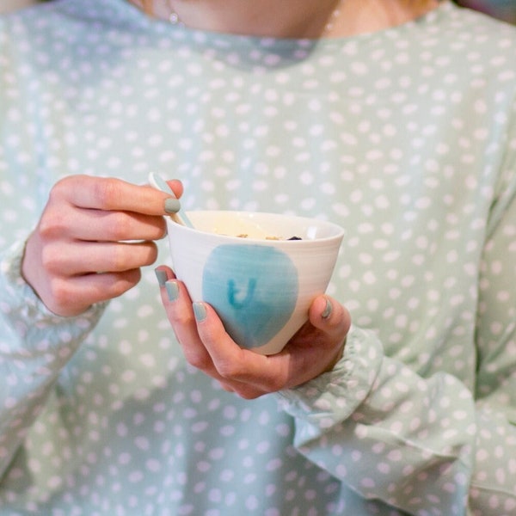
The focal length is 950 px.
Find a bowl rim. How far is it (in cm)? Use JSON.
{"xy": [257, 239], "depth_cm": 57.4}
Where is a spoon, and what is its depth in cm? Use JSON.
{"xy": [168, 190], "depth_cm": 63.7}
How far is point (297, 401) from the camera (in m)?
0.70
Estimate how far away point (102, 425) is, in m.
0.82
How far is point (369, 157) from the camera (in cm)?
86.3
